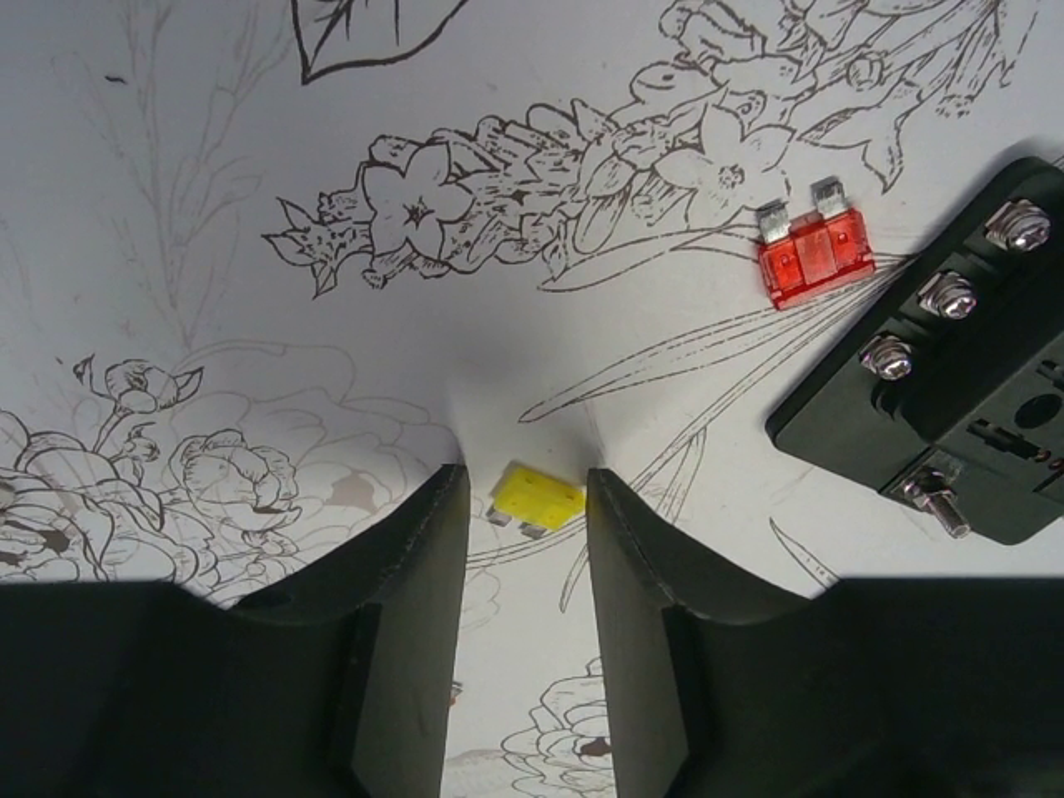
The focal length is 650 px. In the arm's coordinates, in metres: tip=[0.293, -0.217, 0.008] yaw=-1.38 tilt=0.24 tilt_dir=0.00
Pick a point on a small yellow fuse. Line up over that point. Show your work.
Small yellow fuse: at (529, 497)
Where the gripper would land: (505, 472)
Offset right in the picture ≈ 0.006 m
Offset up in the picture ≈ -0.007 m
Picture right, in the arm's axes = (cos(yaw), sin(yaw)) = (cos(-1.38), sin(-1.38)) = (0.190, -0.982)
Picture up, in the arm's axes = (-sin(yaw), cos(yaw)) = (0.982, 0.190)
Move = offset right × picture right + offset up × picture up = 0.006 × (0.190, -0.982) + (-0.007) × (0.982, 0.190) = (-0.006, -0.007) m
Target = tip + move = (0.293, -0.217) + (-0.006, -0.007) = (0.287, -0.224) m
Length of the move = √((-0.006)² + (-0.007)²) = 0.009 m
Already lined up (within 0.02 m)? 0.009 < 0.02, so yes
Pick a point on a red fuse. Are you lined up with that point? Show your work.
Red fuse: at (815, 253)
Where the gripper would land: (505, 472)
Offset right in the picture ≈ 0.057 m
Offset up in the picture ≈ 0.055 m
Picture right, in the arm's axes = (cos(yaw), sin(yaw)) = (cos(-1.38), sin(-1.38)) = (0.190, -0.982)
Picture up, in the arm's axes = (-sin(yaw), cos(yaw)) = (0.982, 0.190)
Move = offset right × picture right + offset up × picture up = 0.057 × (0.190, -0.982) + 0.055 × (0.982, 0.190) = (0.065, -0.046) m
Target = tip + move = (0.293, -0.217) + (0.065, -0.046) = (0.358, -0.263) m
Length of the move = √(0.065² + (-0.046)²) = 0.080 m
Lined up (within 0.02 m)? 0.080 ≥ 0.02, so no
